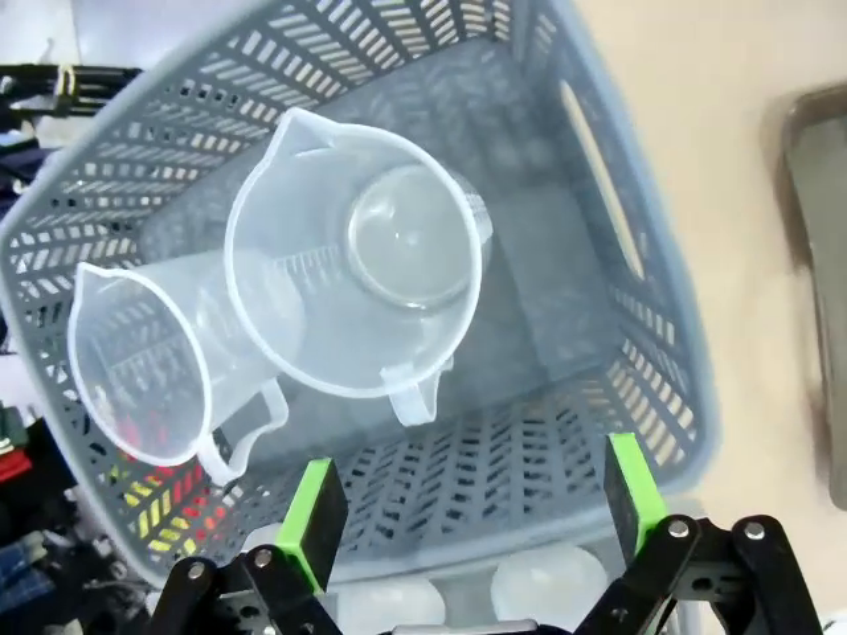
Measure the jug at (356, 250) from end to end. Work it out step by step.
Actual span: about 9.5 cm
Edges: (306, 384), (399, 137)
Span in pixels = sqrt((399 - 306)^2 + (384 - 137)^2) = 264 px
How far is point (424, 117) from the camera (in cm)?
25.0
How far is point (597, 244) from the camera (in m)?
0.239
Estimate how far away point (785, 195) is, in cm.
22.4
